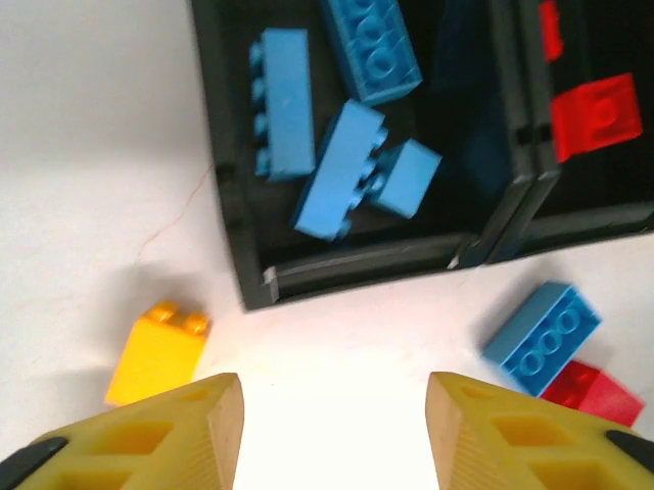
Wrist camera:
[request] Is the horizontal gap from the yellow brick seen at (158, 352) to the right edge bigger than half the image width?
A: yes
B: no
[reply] A
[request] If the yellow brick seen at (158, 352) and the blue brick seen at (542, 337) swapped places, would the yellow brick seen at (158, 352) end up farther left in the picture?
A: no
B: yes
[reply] A
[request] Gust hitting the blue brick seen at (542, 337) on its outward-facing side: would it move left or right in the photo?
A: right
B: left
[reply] B
